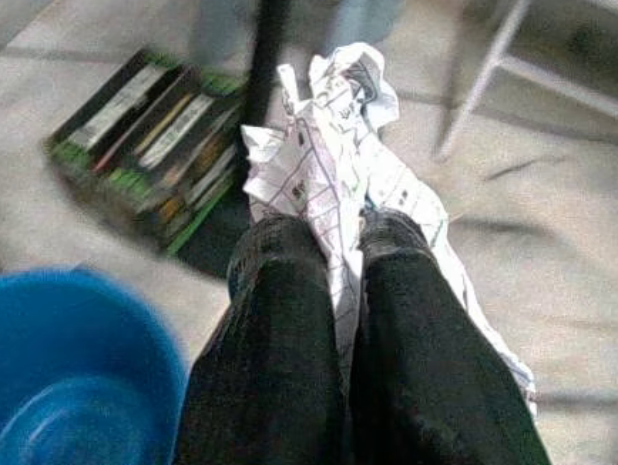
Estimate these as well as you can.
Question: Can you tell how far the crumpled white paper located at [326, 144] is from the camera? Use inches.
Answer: roughly 3.2 in

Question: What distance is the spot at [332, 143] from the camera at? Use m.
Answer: roughly 0.083 m

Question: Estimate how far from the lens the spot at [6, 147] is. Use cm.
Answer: roughly 85.4 cm

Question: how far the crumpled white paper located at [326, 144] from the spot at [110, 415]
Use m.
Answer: roughly 0.711 m

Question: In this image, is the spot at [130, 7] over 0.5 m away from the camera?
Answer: yes

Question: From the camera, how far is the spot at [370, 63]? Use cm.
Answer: roughly 10.5 cm

